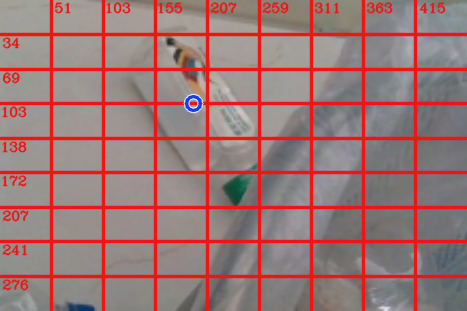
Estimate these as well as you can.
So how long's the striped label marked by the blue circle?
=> Best guess, 117 millimeters.
